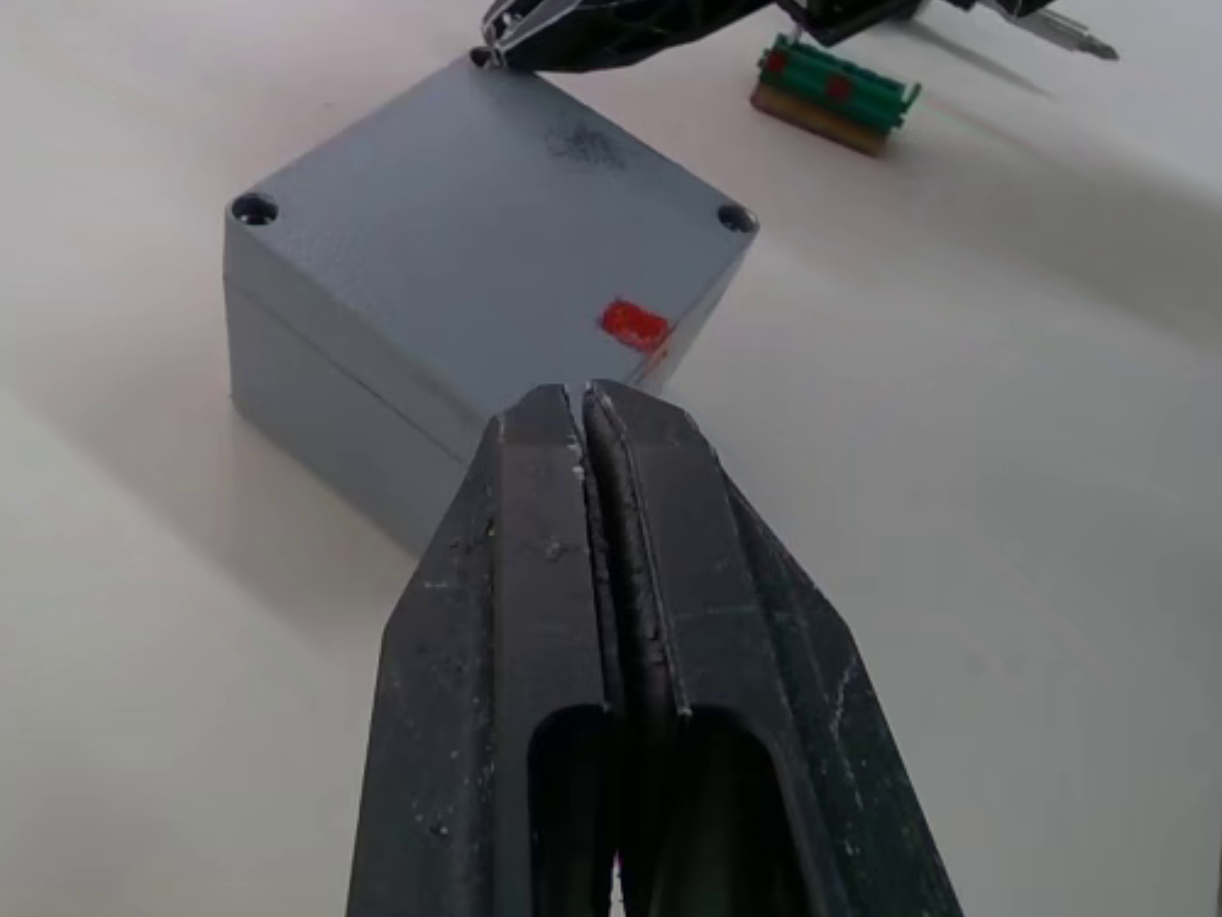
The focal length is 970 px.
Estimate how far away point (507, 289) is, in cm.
16.9
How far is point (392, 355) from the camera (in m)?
0.158
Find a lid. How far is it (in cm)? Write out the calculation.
Pixel: (494, 223)
Edges: (336, 137), (646, 364)
Size in the image = sqrt((646 - 336)^2 + (364 - 137)^2) = 384 px
Real size ≈ 7.1 cm
Distance = focal length * real size / size in the image = 970 * 7.1 / 384 = 17.9 cm
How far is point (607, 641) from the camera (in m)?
0.064
